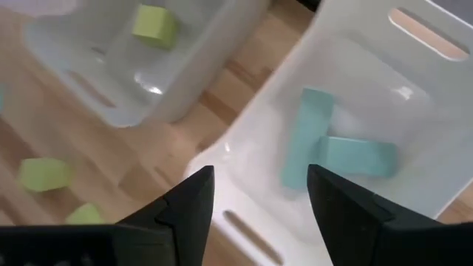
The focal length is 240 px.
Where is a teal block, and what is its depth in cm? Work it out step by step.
Position in the image: (318, 102)
Edges: (293, 187), (320, 91)
Apparent size = √((320 - 293)² + (187 - 91)²) = 100 px
Physical size ≈ 9.2 cm
Distance = focal length × physical size / apparent size = 240 × 9.2 / 100 = 22.1 cm
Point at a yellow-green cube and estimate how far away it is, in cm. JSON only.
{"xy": [155, 29], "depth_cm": 23.6}
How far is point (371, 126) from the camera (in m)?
0.224
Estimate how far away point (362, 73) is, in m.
0.226
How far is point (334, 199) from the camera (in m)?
0.080
